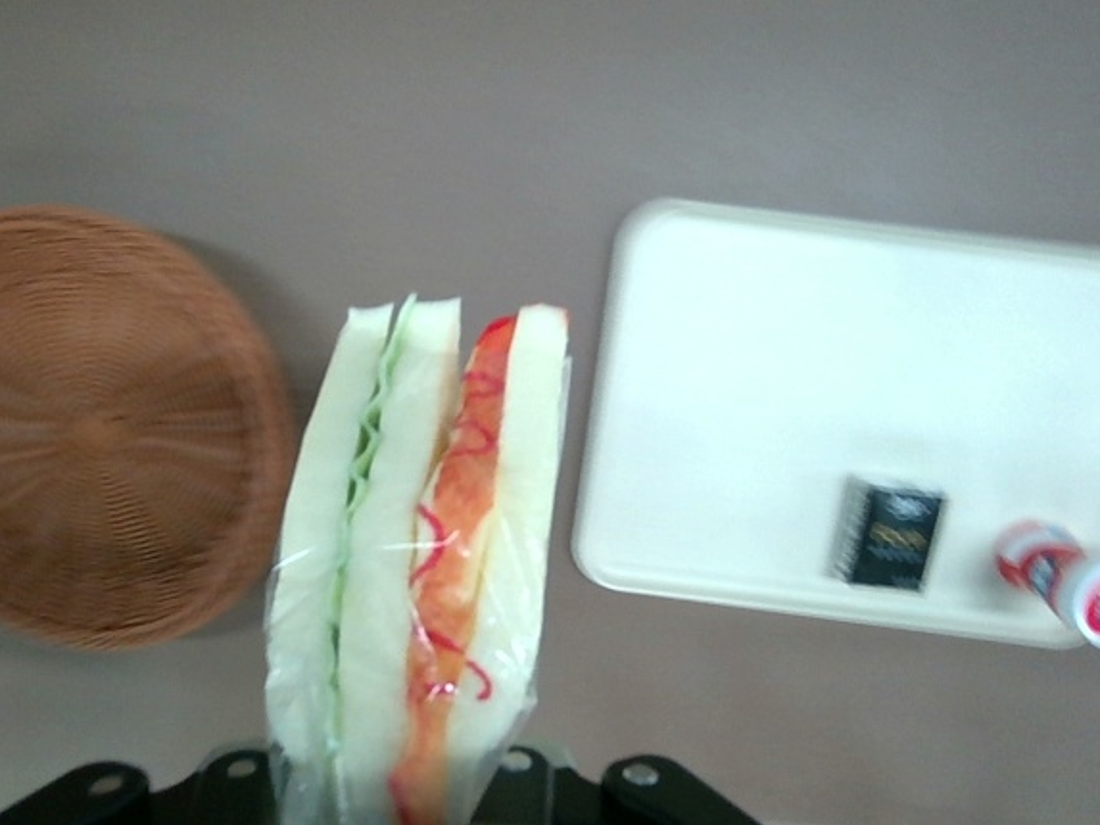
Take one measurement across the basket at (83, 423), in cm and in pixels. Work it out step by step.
Real size ≈ 29.2 cm
Opposite edges: (83, 212), (83, 647)
Size in the image = 647 - 212 = 435 px
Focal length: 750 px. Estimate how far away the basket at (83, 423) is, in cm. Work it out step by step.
Distance from the camera = focal length · real size / size in the image = 750 · 29.2 / 435 = 50.3 cm
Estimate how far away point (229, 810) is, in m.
0.101
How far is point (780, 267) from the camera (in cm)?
47.9
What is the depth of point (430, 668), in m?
0.119
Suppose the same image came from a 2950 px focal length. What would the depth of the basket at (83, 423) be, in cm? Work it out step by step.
Distance from the camera = focal length · real size / size in the image = 2950 · 29.2 / 435 = 198.0 cm
